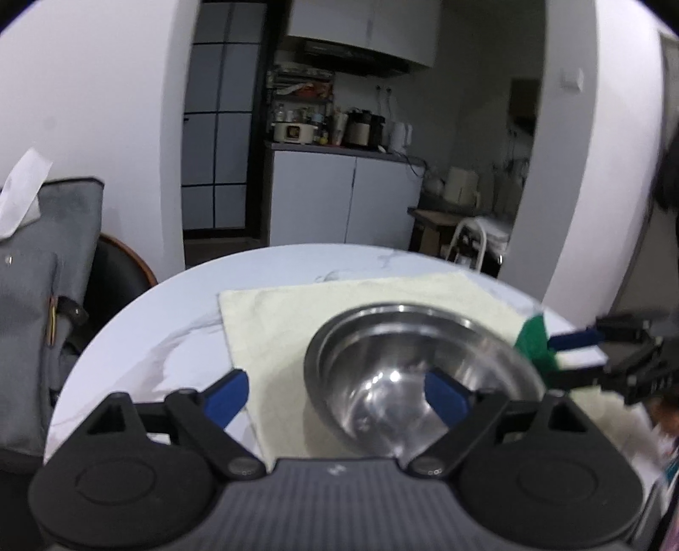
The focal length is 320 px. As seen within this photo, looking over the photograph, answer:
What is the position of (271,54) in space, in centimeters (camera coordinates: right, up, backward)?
(-42.2, 161.6, -158.1)

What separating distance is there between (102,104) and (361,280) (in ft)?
1.632

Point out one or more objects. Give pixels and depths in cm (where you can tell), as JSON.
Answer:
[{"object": "pale yellow cloth", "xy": [276, 322], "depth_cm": 27.1}, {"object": "round white marble table", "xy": [170, 322], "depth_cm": 25.0}, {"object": "steel bowl", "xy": [425, 373]}, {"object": "grey bag", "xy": [38, 276]}]

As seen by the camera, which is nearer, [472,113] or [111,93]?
[111,93]

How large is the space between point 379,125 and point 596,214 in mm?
1509

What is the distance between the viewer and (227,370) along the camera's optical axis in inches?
8.48

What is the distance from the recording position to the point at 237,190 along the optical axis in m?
2.051

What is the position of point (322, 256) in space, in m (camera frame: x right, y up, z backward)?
(-0.018, 0.058, -0.417)

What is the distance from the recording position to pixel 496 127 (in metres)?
1.862

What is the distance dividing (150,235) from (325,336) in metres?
0.452

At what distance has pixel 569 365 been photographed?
0.266 m

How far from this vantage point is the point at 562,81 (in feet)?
2.203

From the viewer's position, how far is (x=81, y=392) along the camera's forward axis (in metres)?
0.162

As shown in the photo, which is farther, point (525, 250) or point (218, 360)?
point (525, 250)

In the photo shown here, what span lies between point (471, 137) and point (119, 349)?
2.612m

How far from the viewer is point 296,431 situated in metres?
0.177

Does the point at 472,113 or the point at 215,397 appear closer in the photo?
the point at 215,397

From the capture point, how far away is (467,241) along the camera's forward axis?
1.156 metres
